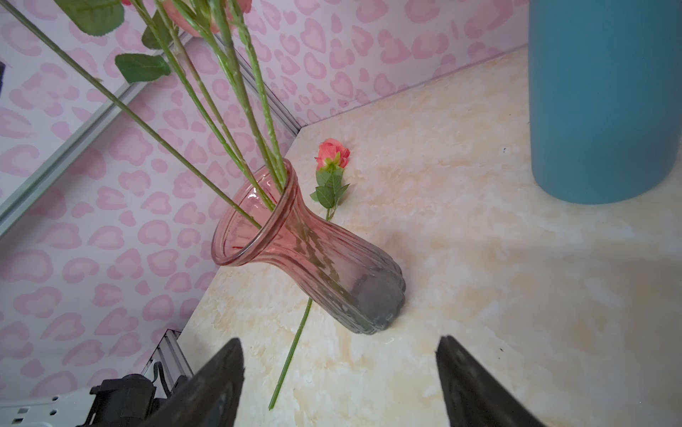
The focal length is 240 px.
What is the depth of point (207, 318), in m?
0.580
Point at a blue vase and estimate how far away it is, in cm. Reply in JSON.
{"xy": [605, 48], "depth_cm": 14.4}
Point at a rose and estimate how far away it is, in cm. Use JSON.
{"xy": [332, 154], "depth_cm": 54.0}
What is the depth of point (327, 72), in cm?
66.2
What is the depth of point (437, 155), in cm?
39.7
